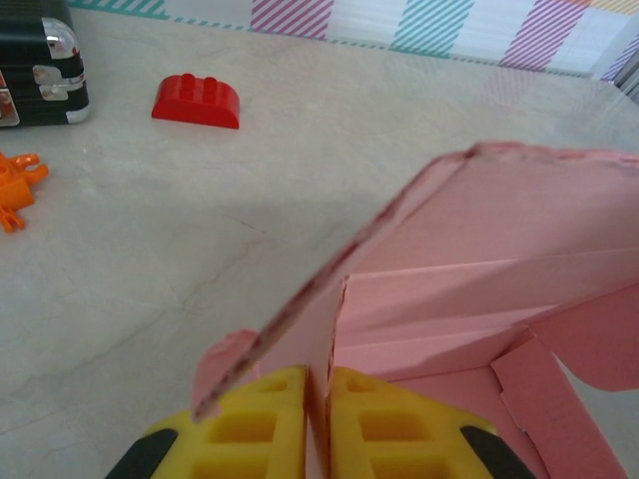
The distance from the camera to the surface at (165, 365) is 18.4 cm.
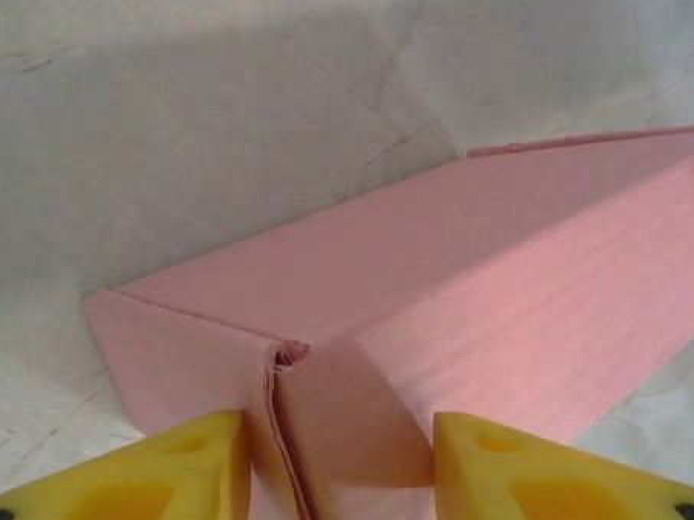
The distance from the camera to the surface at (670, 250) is 13.6 cm.
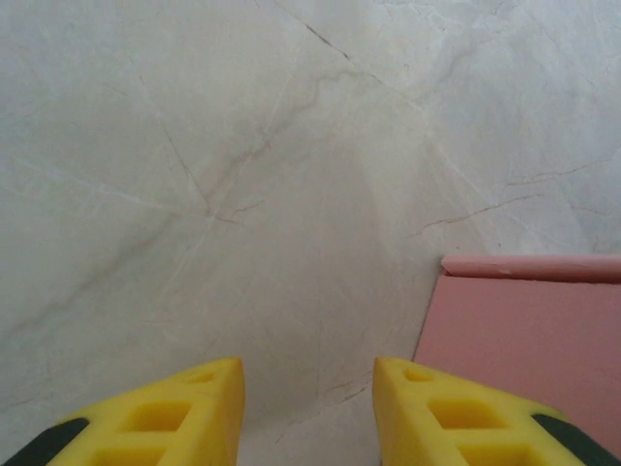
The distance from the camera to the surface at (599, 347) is 8.3 cm.
